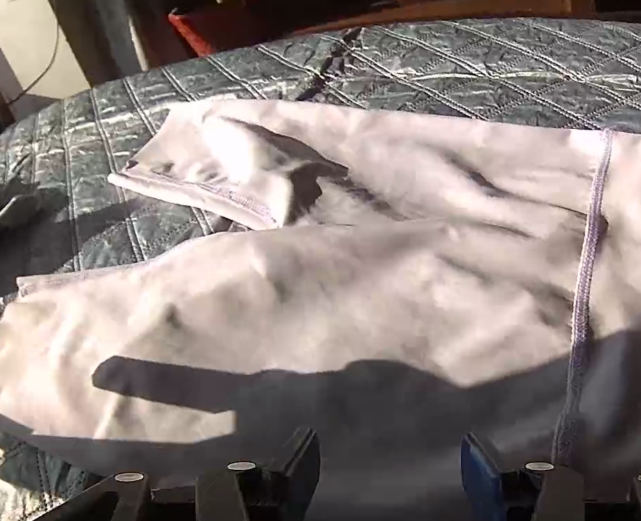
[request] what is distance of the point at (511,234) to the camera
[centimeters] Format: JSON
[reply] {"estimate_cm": 25.6}
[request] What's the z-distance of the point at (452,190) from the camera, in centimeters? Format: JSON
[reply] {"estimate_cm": 30.4}
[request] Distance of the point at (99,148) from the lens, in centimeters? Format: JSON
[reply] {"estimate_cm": 50.0}
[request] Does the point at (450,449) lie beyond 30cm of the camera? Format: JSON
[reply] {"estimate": false}
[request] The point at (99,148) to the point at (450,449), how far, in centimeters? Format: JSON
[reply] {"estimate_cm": 46.3}
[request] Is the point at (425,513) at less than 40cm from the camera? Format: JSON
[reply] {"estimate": true}
